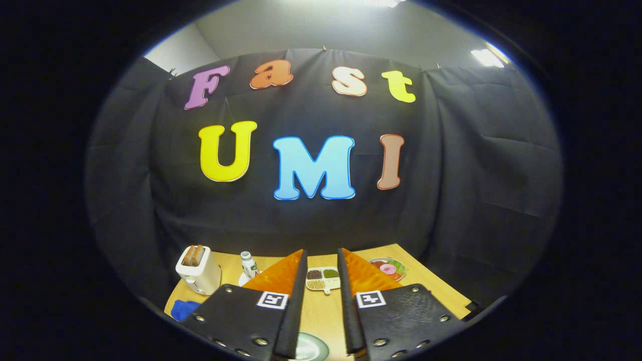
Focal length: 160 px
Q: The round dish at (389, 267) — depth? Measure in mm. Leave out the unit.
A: 596
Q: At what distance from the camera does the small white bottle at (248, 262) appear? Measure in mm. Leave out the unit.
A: 420
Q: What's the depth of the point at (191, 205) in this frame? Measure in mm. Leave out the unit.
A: 536
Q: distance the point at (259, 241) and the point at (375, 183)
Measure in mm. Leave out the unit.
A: 604
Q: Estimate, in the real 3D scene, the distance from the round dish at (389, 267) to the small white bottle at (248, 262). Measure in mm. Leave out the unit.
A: 589
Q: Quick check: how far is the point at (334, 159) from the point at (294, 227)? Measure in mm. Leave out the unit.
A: 369
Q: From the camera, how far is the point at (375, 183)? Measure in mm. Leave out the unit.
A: 698
